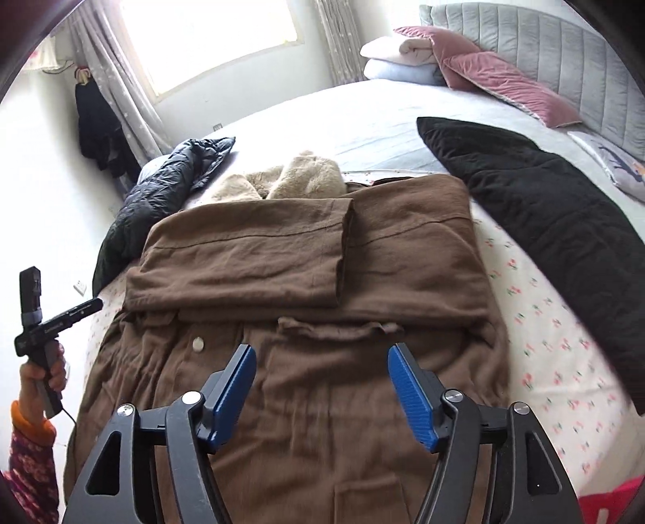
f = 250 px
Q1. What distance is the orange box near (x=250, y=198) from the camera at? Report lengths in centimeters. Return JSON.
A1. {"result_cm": null}

Q2. Point to the bed. Return JSON.
A2. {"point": [363, 108]}

